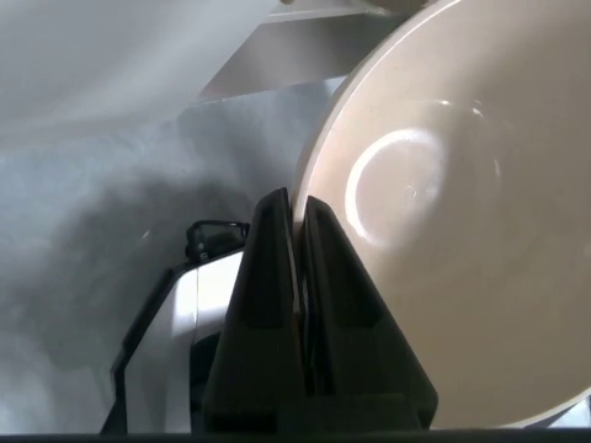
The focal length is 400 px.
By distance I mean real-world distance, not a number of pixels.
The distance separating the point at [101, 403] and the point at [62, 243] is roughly 30.5 cm.
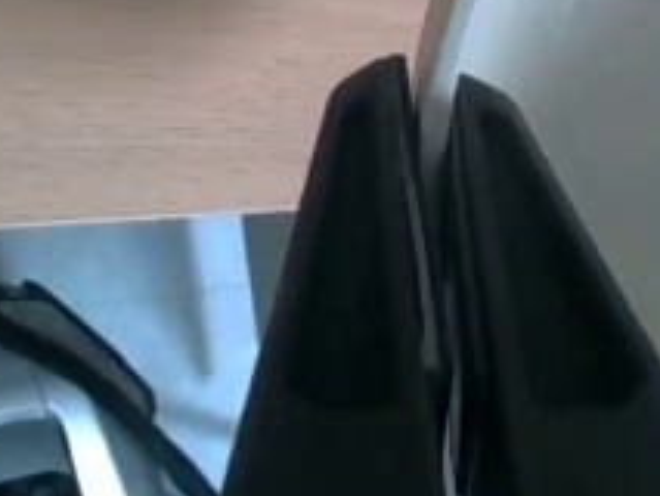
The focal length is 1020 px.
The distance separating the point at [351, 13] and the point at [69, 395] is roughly 70.5 cm.
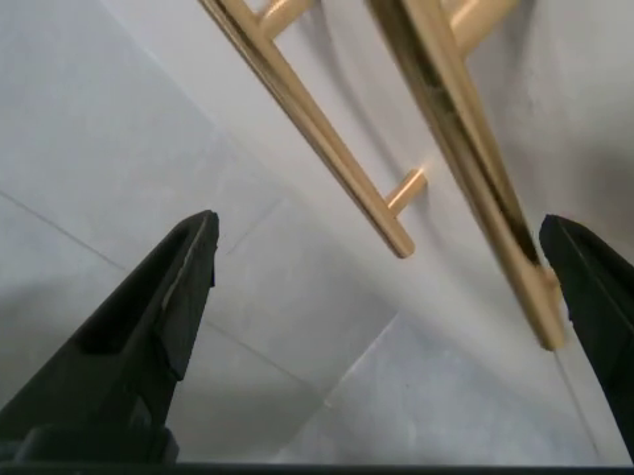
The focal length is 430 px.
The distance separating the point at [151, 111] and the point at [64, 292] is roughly 23.6 cm.
